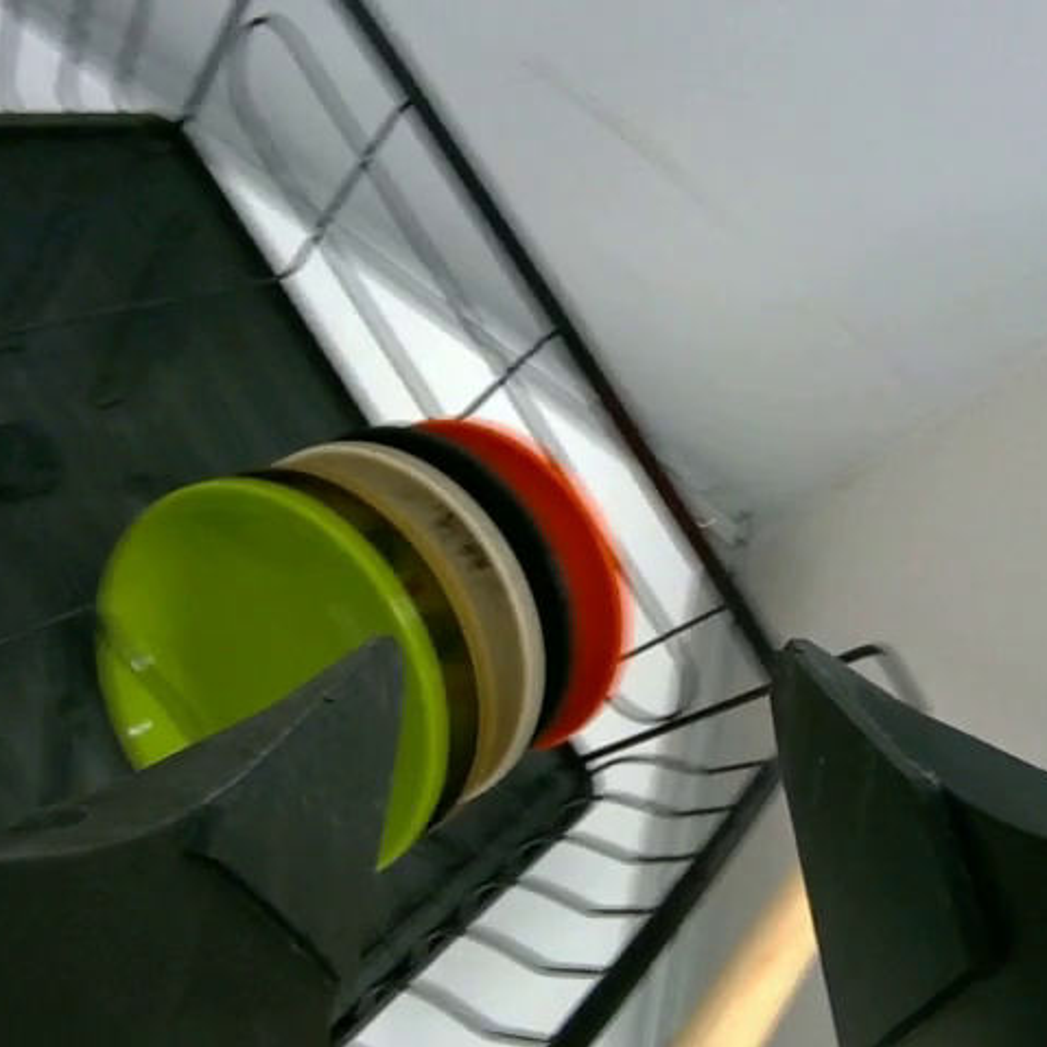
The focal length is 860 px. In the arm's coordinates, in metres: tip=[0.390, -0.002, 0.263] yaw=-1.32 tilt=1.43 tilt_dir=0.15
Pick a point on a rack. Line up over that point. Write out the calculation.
Rack: pixel (16, 328)
Going straight down, the gripper lands at: (191, 881)
Gap right in the picture: about -0.125 m
Gap up in the picture: about 0.212 m
Picture right, in the arm's axes = (cos(yaw), sin(yaw)) = (cos(-1.32), sin(-1.32)) = (0.248, -0.969)
Picture up, in the arm's axes = (-sin(yaw), cos(yaw)) = (0.969, 0.248)
Move = gap right * picture right + gap up * picture up = -0.125 * (0.248, -0.969) + 0.212 * (0.969, 0.248) = (0.174, 0.174) m
Goal = tip + move = (0.390, -0.002) + (0.174, 0.174) = (0.564, 0.172) m
Length of the move = sqrt(0.174^2 + 0.174^2) = 0.246 m
Lined up already (within 0.02 m)? 0.246 >= 0.02, so no
